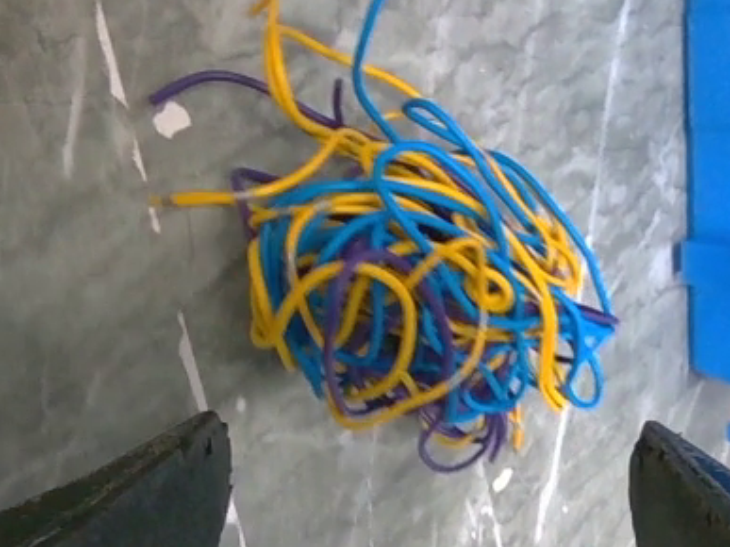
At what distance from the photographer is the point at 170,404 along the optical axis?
0.558ft

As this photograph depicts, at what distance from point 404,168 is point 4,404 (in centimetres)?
8.5

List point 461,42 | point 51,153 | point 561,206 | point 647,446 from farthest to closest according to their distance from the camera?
point 561,206
point 461,42
point 51,153
point 647,446

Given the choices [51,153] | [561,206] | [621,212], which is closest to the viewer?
[51,153]

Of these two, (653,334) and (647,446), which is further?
(653,334)

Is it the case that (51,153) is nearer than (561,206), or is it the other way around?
(51,153)

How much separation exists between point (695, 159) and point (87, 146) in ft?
0.683

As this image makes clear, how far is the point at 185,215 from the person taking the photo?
0.167 meters

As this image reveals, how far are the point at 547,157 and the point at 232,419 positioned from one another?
0.118 m

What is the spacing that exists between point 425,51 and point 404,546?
0.423 ft

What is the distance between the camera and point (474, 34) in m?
0.210

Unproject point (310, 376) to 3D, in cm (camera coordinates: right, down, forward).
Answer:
(-1.1, 2.2, 17.3)

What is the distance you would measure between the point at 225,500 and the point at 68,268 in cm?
5.1

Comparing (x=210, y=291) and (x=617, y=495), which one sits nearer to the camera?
(x=210, y=291)

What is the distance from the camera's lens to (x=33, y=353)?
152 millimetres

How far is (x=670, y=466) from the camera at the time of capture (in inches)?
4.42

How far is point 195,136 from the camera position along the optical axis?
0.547 ft

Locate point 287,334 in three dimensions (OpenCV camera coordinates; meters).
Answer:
(-0.015, 0.013, 0.170)

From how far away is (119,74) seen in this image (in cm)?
15.6

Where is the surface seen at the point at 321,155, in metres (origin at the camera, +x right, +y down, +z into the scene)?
(-0.009, -0.025, 0.181)

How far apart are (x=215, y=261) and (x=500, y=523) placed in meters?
0.128

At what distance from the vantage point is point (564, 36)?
0.232m

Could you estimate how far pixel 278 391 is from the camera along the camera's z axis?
186mm
